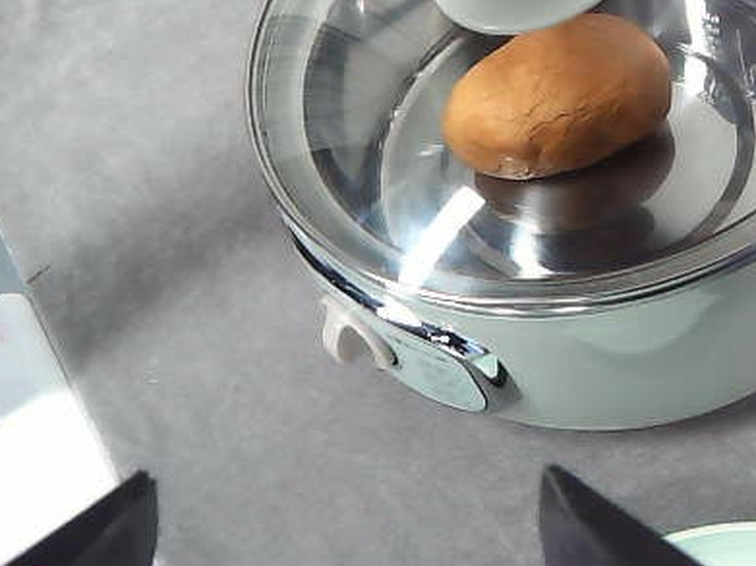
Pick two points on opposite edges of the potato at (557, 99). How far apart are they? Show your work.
Real span ≈ 9.3 cm
Endpoints: (444, 137), (668, 62)
Span in pixels = √((668 - 444)² + (137 - 62)²) = 236 px
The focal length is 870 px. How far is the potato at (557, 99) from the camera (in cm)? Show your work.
Distance from the camera = focal length × real span / span in pixels = 870 × 9.3 / 236 = 34.3 cm
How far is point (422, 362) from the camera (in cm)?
32.5
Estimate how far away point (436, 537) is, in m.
0.386
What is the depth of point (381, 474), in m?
0.408
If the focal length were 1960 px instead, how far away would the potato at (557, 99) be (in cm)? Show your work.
Distance from the camera = focal length × real span / span in pixels = 1960 × 9.3 / 236 = 77.2 cm
